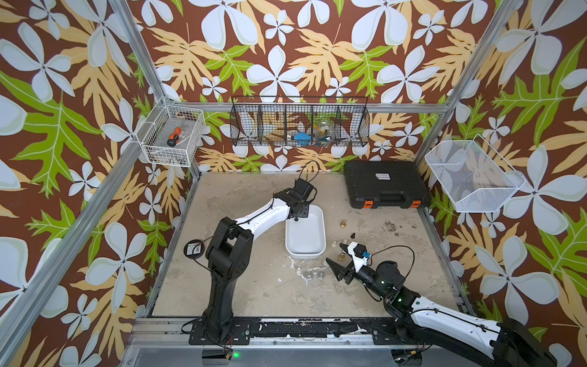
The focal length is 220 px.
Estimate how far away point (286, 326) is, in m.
0.774
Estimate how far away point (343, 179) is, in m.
1.208
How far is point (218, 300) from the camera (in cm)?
59.2
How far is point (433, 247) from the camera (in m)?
0.968
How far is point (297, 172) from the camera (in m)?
1.268
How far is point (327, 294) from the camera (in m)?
0.843
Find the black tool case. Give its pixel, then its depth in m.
(378, 184), 1.107 m
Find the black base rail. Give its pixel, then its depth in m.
(383, 331), 0.757 m
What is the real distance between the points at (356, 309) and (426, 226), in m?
0.537
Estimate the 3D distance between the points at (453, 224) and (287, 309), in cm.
77.1
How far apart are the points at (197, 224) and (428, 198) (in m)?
1.078
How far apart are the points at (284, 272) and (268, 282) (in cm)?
7.2
